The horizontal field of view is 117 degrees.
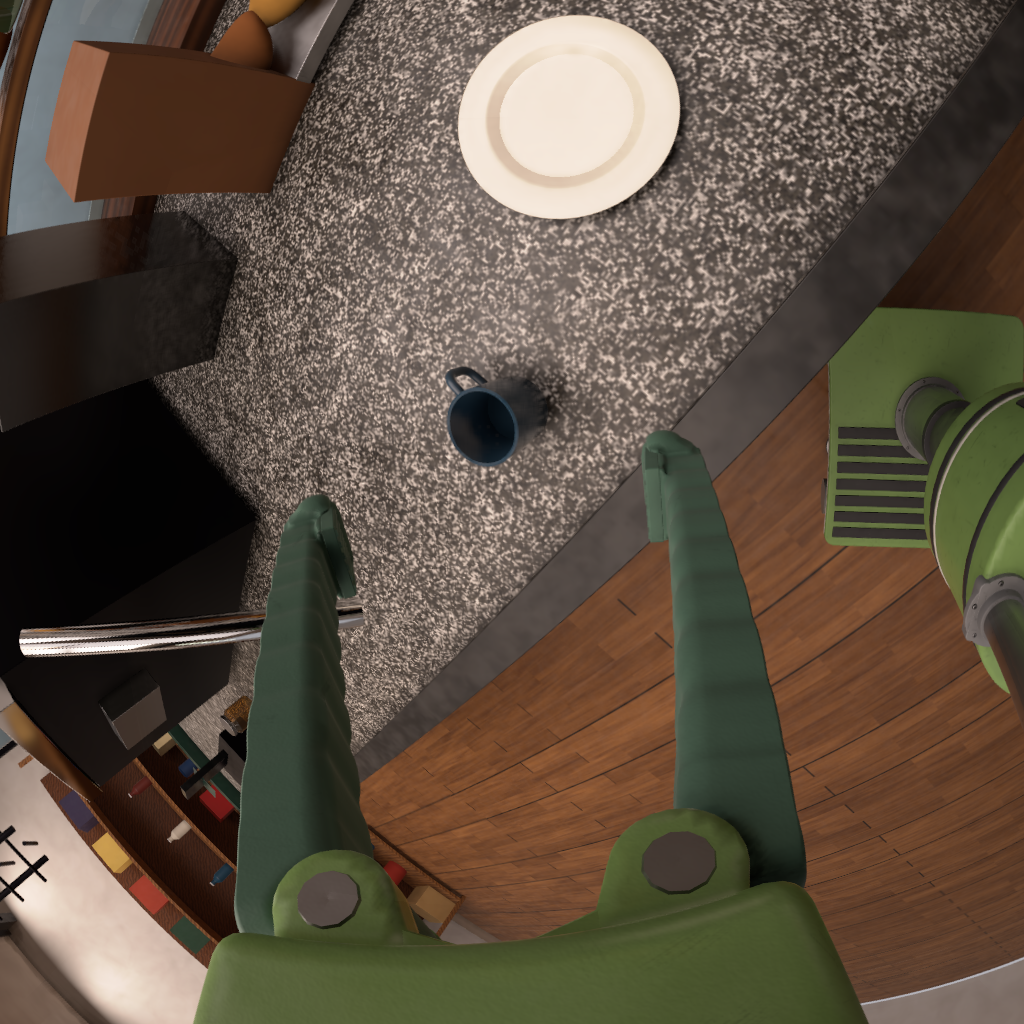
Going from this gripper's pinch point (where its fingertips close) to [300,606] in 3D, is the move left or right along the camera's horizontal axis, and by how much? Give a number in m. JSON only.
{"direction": "left", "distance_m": 0.054}

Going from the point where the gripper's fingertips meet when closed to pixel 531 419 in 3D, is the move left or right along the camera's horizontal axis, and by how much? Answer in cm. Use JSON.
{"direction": "right", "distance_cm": 3.1}

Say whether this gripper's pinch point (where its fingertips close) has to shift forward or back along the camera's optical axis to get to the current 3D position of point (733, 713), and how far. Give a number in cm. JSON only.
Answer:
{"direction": "back", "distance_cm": 16.0}

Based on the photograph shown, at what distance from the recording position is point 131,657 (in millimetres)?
831

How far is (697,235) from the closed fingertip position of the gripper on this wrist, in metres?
0.396

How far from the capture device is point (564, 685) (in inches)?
95.14

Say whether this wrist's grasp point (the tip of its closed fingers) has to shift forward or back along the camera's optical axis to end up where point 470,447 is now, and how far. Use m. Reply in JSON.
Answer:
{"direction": "forward", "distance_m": 0.347}

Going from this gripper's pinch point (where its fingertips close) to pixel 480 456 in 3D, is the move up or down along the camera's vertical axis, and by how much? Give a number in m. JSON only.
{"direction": "up", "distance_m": 0.059}

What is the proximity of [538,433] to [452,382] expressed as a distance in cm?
11.9

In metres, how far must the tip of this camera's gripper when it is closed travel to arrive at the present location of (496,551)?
0.493

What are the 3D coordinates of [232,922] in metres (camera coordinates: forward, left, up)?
(3.717, 3.173, -4.660)

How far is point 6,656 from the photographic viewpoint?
0.491 metres

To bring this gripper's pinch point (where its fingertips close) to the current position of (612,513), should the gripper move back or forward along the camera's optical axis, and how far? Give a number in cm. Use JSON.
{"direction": "forward", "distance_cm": 33.5}

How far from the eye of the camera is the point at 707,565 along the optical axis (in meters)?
0.121

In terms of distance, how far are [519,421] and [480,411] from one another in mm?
104

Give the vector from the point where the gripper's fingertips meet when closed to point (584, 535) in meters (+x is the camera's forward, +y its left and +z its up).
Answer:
(0.364, -0.096, -0.033)

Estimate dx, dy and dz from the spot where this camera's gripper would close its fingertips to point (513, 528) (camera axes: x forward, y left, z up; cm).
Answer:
(45.8, -1.1, -2.8)

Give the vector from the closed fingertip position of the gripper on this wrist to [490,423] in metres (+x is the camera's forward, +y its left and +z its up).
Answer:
(0.396, 0.018, 0.107)

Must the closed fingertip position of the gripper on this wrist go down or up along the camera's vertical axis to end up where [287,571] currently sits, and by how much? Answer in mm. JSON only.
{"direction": "down", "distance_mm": 26}
